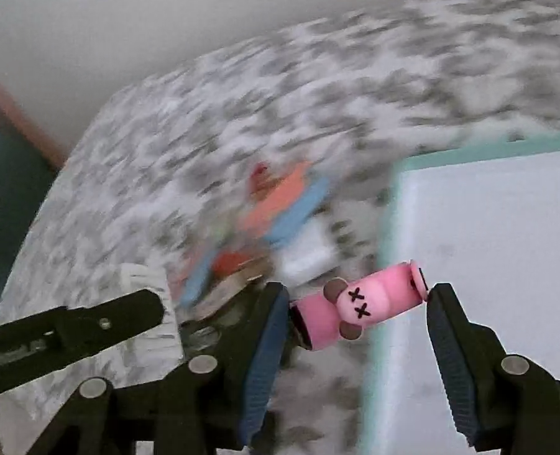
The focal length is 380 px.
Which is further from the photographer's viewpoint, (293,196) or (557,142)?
(293,196)

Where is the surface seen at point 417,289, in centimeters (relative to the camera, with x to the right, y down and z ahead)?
(4.2, 2.0, 11.2)

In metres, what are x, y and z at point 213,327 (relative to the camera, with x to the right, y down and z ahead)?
(-0.055, 0.080, 0.296)

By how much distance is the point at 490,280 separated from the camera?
0.710 ft

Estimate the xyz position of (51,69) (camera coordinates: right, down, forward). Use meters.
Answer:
(-0.745, -0.456, 0.973)

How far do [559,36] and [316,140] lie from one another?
0.27m

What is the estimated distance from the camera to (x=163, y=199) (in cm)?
45.9

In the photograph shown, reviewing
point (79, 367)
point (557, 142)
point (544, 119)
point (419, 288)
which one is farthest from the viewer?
point (79, 367)

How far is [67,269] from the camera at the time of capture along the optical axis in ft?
1.76

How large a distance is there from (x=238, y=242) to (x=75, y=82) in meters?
0.96

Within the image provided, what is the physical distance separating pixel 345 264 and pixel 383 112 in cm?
15.5

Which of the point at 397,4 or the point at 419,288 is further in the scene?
the point at 397,4

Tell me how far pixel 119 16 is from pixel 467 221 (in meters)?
0.80

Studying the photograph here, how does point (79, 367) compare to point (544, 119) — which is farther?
point (79, 367)

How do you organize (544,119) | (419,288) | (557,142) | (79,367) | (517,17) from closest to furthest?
(419,288)
(557,142)
(544,119)
(517,17)
(79,367)

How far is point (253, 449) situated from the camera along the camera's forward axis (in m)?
0.25

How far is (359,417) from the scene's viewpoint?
0.22 metres

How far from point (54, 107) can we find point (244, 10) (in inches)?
38.28

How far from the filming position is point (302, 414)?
9.66 inches

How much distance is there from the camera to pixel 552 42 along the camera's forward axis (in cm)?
26.8

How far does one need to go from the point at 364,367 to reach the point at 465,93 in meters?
0.24

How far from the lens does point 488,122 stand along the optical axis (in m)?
0.26

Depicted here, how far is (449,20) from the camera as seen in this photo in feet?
1.18
